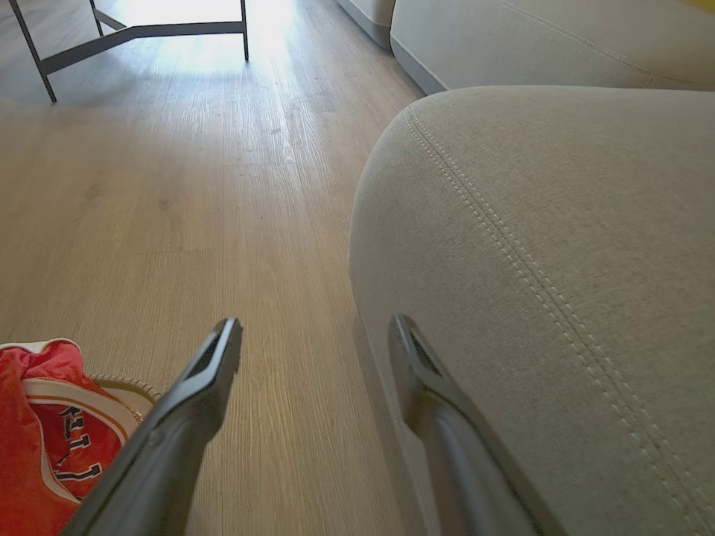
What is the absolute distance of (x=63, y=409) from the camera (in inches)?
12.29

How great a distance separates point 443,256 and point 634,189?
0.119 m

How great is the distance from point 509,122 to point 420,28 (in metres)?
1.053

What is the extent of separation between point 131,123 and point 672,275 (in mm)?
1179

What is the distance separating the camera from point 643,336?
0.601 ft

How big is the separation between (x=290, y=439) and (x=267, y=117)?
90.9cm

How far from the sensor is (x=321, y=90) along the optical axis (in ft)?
4.021

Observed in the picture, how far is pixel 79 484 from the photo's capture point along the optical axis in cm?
30.5

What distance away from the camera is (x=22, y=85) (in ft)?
3.576

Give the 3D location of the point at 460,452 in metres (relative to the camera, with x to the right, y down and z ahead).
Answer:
(0.018, 0.033, 0.070)

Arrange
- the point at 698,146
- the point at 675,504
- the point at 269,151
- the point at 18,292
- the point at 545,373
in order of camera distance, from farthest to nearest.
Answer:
the point at 269,151 → the point at 18,292 → the point at 698,146 → the point at 545,373 → the point at 675,504

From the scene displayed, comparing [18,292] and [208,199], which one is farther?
[208,199]

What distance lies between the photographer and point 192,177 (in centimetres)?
82.1

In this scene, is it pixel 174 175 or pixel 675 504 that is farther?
pixel 174 175

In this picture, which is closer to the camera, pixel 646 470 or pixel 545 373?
pixel 646 470

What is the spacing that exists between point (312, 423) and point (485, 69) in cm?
82.3

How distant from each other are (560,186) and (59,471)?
466 millimetres

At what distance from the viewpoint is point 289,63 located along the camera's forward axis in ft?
4.553

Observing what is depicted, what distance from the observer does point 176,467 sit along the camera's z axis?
6.5 cm

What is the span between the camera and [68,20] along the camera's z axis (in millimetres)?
1606

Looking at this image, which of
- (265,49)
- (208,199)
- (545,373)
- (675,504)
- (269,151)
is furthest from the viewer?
(265,49)

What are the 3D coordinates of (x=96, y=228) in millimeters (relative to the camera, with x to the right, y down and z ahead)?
(-516, -79, 673)

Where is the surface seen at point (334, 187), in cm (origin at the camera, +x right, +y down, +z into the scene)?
(-5.4, -18.3, 84.7)
